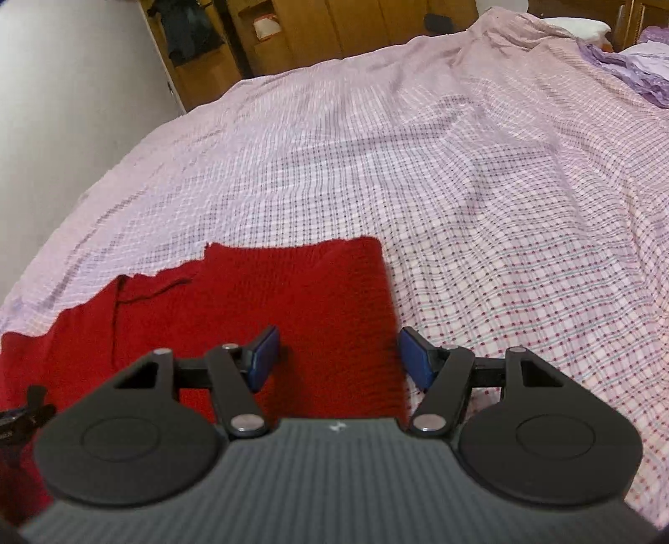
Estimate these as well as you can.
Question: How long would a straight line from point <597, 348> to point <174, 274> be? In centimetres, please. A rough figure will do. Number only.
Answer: 34

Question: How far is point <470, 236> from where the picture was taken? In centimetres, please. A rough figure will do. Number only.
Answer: 21

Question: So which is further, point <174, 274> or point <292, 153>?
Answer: point <292, 153>

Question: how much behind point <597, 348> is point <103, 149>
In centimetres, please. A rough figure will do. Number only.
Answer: 174

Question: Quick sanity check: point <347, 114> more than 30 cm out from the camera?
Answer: yep

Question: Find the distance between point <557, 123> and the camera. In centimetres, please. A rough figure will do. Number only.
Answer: 29

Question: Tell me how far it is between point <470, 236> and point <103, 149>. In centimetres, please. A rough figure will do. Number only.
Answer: 273

